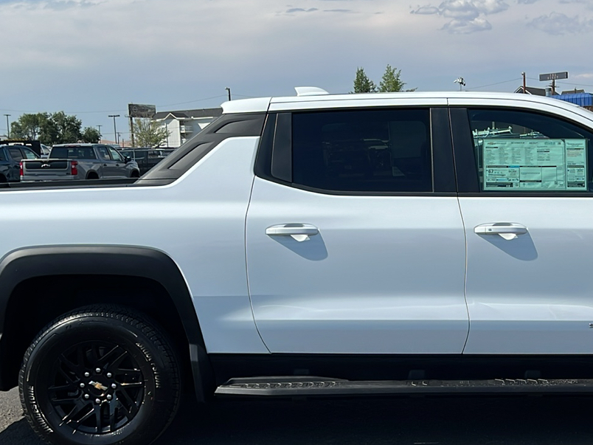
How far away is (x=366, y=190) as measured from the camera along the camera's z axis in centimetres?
449

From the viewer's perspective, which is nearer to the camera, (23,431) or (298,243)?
(298,243)

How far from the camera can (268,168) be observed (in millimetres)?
4578

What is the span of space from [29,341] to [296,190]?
1629 millimetres

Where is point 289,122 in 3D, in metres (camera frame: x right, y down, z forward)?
(-0.03, -0.51, 4.67)

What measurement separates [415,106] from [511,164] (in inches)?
22.5

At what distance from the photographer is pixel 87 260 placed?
178 inches

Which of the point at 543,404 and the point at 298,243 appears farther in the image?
the point at 543,404

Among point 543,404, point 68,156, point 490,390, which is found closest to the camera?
point 490,390

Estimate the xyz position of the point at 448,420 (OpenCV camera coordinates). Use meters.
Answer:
(0.85, 1.11, 5.03)

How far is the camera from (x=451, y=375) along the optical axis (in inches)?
173

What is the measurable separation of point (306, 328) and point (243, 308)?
0.32 m

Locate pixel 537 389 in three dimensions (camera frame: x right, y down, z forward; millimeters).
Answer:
(1164, 808, 4284)

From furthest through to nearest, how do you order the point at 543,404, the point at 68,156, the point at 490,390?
the point at 68,156, the point at 543,404, the point at 490,390

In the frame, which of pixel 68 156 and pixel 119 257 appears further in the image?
pixel 68 156

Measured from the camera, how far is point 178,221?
4.50 m

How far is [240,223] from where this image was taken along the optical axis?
446 centimetres

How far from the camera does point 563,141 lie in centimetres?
449

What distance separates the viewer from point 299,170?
4581 mm

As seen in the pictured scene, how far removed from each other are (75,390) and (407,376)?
1.67m

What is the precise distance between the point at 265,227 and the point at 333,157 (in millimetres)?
512

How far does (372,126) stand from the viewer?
15.2ft

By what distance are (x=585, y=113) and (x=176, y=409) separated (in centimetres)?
256
